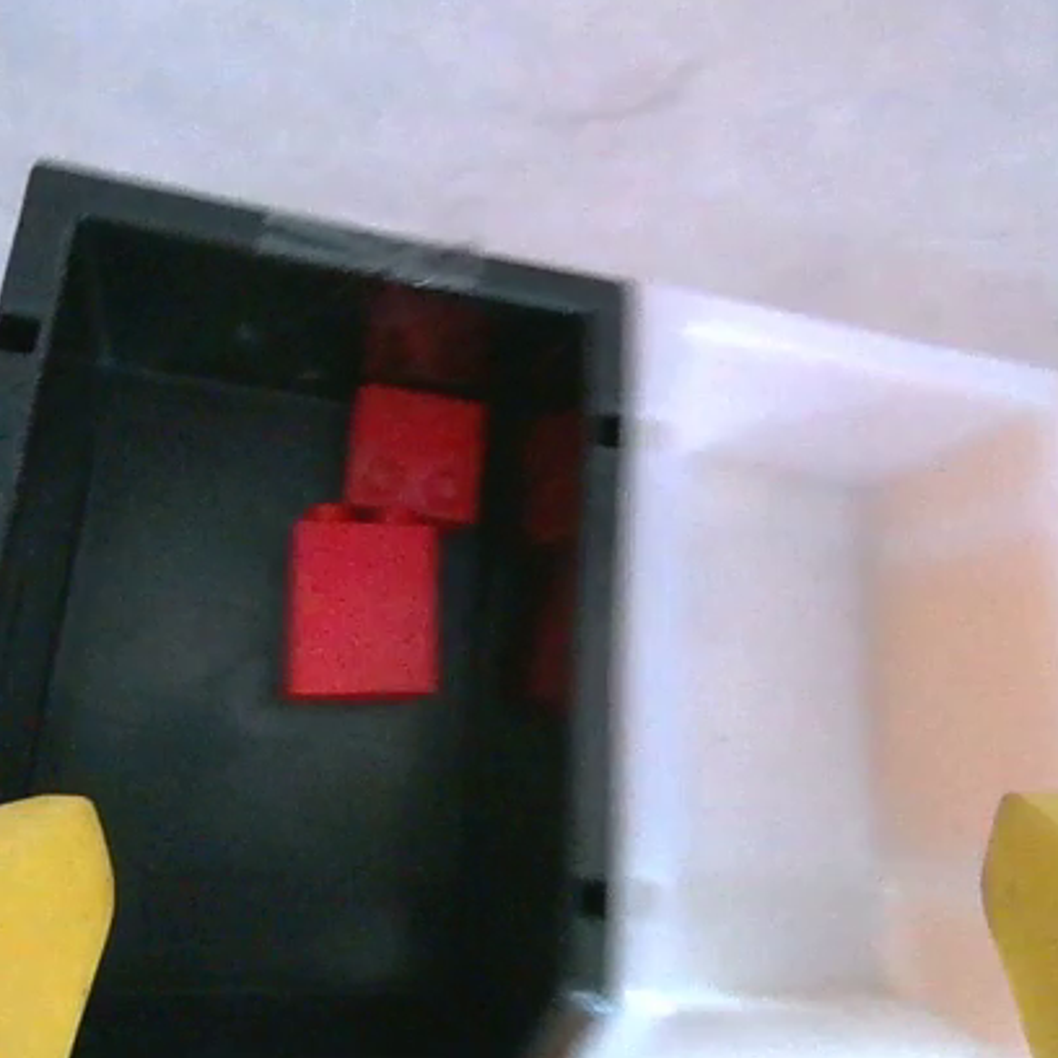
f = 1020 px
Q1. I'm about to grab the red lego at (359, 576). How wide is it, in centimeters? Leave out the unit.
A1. 3.2

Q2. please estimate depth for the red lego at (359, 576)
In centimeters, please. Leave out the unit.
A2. 22.9

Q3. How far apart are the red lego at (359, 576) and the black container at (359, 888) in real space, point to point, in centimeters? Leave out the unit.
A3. 7.8

